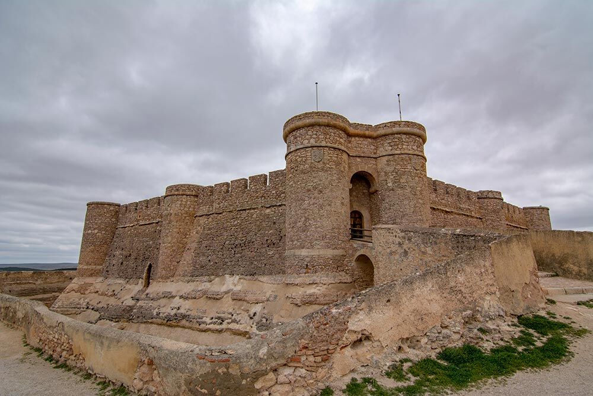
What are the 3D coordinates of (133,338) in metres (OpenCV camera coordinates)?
(-3.11, 2.67, 6.26)

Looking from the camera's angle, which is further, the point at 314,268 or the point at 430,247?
the point at 314,268

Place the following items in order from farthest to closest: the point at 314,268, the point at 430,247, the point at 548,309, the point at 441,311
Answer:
the point at 314,268, the point at 430,247, the point at 548,309, the point at 441,311

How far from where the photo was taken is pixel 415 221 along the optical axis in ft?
42.6

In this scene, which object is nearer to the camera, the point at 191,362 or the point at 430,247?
the point at 191,362

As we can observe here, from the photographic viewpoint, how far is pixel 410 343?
17.8ft

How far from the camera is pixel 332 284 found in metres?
11.3

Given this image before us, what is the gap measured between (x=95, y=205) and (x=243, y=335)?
18.3m

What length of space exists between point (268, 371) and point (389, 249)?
18.6 feet

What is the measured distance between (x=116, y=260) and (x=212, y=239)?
32.2 ft

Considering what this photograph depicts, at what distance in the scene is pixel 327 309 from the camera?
521 cm

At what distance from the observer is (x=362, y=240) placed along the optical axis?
41.4ft

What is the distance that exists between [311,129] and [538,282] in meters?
8.57

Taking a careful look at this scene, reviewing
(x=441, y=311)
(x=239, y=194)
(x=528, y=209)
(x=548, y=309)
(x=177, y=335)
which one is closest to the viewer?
(x=441, y=311)

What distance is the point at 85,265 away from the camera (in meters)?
22.9

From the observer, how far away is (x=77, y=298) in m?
21.5

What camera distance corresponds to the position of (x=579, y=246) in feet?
34.4

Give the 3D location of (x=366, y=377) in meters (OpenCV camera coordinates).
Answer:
(1.02, 2.64, 4.83)

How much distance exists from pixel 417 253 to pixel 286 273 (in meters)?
5.12

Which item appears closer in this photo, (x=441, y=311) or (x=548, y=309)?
(x=441, y=311)

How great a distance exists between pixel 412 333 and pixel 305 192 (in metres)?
7.32

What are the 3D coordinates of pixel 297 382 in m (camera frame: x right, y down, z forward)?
(0.02, 2.64, 4.70)

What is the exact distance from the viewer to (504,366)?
490 centimetres
